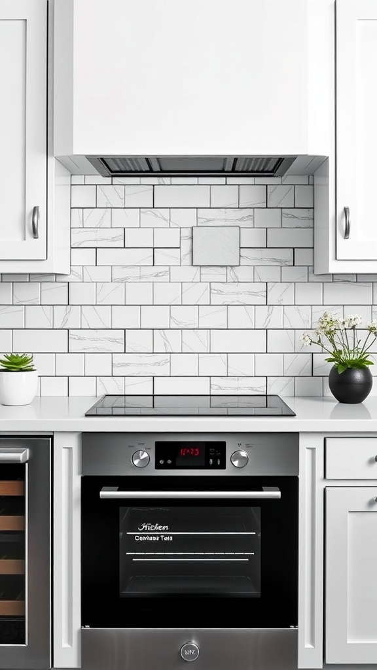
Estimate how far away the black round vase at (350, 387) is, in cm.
237.3
